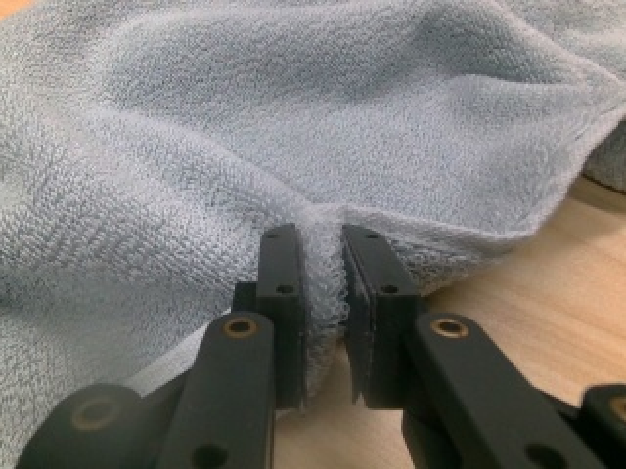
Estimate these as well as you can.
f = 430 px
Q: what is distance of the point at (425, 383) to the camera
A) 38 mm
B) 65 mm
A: B)
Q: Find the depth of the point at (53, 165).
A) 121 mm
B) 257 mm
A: A)
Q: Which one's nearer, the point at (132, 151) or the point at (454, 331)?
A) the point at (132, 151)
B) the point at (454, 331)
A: B)
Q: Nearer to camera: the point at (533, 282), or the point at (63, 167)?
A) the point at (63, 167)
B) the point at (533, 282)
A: A)
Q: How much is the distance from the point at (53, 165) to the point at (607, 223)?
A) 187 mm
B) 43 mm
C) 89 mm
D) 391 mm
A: A)
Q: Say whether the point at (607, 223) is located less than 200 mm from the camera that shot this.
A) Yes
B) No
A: A)
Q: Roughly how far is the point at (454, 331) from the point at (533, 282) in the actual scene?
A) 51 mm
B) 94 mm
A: B)
